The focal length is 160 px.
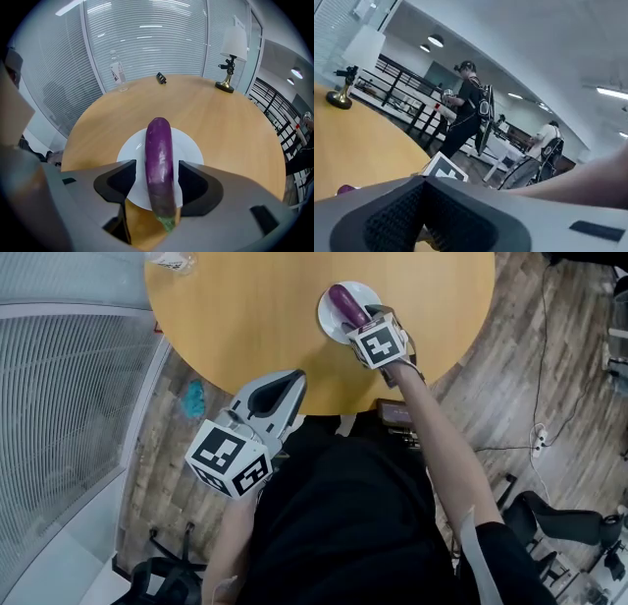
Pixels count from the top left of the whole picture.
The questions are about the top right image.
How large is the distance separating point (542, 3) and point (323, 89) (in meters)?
3.62

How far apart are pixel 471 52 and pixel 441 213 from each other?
5024mm

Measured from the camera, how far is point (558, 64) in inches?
159.70

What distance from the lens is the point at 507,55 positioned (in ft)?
11.19

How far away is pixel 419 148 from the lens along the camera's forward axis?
790 millimetres

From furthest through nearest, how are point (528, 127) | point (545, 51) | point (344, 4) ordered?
point (528, 127) → point (545, 51) → point (344, 4)

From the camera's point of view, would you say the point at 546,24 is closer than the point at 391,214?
No

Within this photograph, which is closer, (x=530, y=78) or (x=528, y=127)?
(x=530, y=78)

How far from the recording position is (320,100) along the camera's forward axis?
0.49 metres

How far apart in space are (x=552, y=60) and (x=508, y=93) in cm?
157.5

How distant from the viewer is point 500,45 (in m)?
3.27

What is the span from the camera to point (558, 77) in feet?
13.77

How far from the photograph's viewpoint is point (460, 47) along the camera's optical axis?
444.9cm

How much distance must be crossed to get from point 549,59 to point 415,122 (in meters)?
3.52

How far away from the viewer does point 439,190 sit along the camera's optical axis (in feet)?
0.31

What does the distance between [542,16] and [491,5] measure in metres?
1.07

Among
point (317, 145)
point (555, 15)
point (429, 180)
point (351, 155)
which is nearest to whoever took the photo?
point (429, 180)

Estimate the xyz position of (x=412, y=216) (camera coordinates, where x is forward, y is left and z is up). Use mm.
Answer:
(93, 32, -57)

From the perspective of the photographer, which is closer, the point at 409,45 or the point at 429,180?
the point at 429,180

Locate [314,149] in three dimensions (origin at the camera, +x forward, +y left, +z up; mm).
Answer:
(309, 396, -82)

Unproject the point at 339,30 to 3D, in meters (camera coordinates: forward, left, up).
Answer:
(0.926, 1.068, 0.785)

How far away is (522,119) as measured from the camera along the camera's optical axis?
18.500 ft

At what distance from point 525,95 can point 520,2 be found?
2.78 metres
